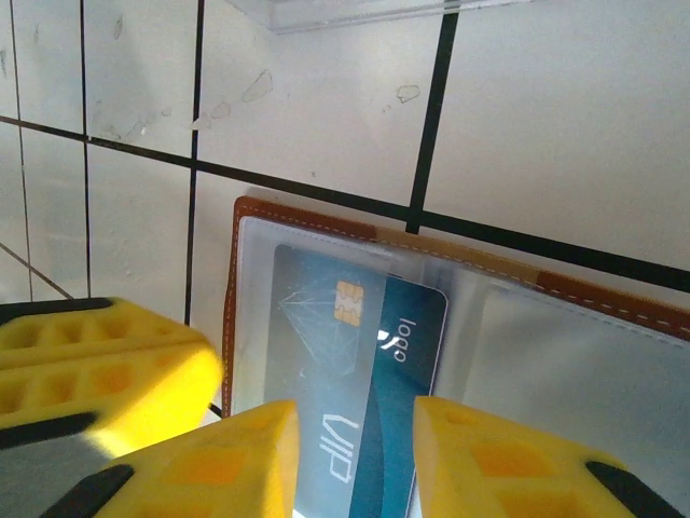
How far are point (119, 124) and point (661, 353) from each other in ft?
0.723

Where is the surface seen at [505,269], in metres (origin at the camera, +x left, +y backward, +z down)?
(-0.037, -0.097, 0.001)

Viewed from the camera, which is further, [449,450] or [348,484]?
[348,484]

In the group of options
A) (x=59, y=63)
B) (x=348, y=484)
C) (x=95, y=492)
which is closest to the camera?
(x=95, y=492)

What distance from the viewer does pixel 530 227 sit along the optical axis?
0.093m

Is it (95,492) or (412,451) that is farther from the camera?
(412,451)

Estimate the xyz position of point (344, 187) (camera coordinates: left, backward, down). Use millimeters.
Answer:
(0, -123, -22)

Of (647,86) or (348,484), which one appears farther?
(348,484)

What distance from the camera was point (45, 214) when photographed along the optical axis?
0.893 ft

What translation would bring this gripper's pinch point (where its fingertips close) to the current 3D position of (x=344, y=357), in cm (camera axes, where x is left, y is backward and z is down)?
(0.2, -2.5, -0.8)

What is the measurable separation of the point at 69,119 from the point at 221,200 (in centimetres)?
13.9

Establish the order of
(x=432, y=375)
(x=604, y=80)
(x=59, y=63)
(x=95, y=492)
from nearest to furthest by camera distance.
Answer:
(x=95, y=492) < (x=604, y=80) < (x=432, y=375) < (x=59, y=63)

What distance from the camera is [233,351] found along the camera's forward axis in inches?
6.01

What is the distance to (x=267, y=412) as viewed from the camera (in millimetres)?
82

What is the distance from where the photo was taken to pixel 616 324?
84mm

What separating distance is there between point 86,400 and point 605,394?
0.119 meters

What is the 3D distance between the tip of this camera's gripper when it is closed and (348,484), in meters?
0.042

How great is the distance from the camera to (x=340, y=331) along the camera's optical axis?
0.388 feet

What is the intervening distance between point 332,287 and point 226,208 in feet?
0.205

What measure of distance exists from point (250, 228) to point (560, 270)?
0.285 feet

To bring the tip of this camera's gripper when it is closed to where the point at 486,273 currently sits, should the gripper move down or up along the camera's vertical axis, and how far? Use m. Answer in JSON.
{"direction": "up", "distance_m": 0.032}

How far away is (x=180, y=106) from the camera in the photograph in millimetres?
167

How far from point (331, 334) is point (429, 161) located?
54 mm

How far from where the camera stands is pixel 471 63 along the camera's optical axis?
0.317 feet

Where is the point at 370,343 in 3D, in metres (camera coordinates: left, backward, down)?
(-0.007, -0.112, 0.021)

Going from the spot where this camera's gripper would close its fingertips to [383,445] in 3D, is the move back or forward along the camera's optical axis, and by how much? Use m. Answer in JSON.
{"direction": "forward", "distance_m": 0.021}

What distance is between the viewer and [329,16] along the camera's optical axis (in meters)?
0.118
